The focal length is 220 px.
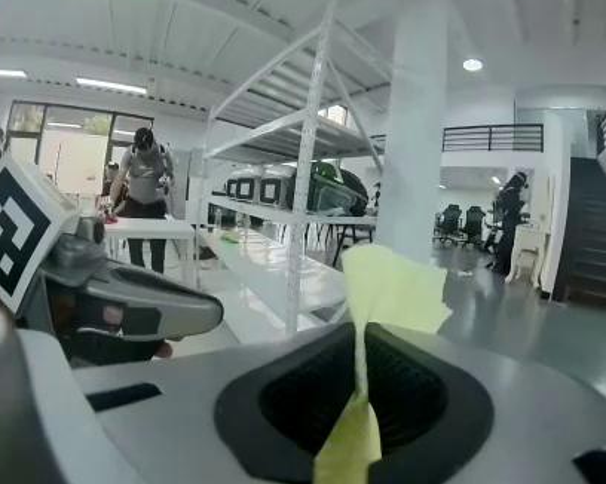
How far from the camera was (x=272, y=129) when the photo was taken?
1028 millimetres

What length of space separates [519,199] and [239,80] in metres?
4.899

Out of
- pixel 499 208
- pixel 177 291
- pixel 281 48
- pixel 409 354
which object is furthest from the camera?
pixel 499 208

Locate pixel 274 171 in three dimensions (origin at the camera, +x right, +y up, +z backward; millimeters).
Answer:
(-180, 411, -1303)

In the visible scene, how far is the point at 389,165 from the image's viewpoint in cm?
100.1

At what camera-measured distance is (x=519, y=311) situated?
163.4 cm

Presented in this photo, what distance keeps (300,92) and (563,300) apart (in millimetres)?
3384

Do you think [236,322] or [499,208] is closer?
[236,322]

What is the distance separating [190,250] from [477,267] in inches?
152.35

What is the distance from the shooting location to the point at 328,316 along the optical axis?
171.7 centimetres

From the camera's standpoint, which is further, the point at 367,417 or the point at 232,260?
the point at 232,260

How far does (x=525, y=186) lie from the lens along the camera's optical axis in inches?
88.01

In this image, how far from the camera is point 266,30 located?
1.748m

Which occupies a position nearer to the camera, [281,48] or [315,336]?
[315,336]

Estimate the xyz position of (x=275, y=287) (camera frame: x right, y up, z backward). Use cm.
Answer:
(-15.2, -24.6, -124.9)

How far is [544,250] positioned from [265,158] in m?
3.526

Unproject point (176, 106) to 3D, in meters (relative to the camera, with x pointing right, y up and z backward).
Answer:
(-3.052, 2.934, -4.453)

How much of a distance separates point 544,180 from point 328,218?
3.770 meters

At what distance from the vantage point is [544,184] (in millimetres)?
2085

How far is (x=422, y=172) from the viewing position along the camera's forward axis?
0.927 metres

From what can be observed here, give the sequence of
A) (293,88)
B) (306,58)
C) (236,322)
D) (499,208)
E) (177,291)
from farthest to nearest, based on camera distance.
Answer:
(499,208)
(236,322)
(293,88)
(306,58)
(177,291)

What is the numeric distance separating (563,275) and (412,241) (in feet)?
7.581

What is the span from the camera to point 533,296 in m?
1.782
